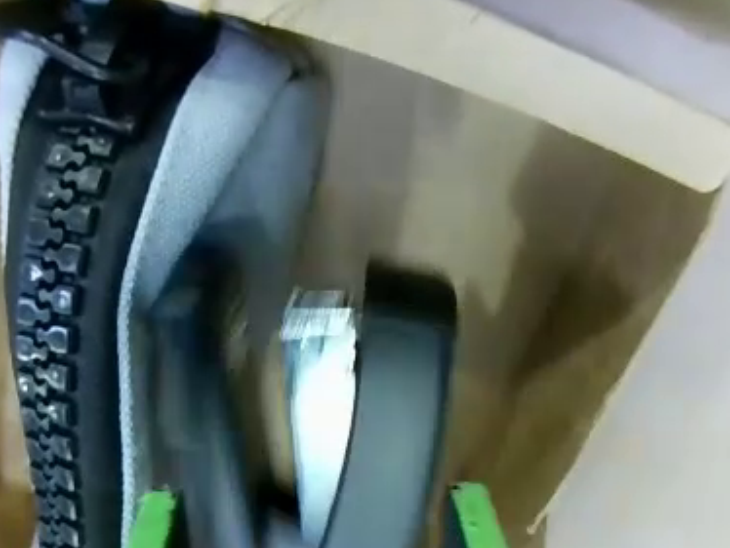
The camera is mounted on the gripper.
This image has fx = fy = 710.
Can you tell how far pixel (527, 43) is from the camera in mm? Tell me briefly. The distance from the camera to pixel (527, 43) is 131 mm.
Which one's nearer, the grey pencil case at (248, 141) or pixel (674, 500)? Answer in a sentence. In this photo, of the grey pencil case at (248, 141) and pixel (674, 500), the one closer to the camera is the grey pencil case at (248, 141).
In this picture, how far from the camera is the black stapler at (391, 426) in mm? Answer in a sentence. In camera coordinates, the black stapler at (391, 426) has a depth of 155 mm.
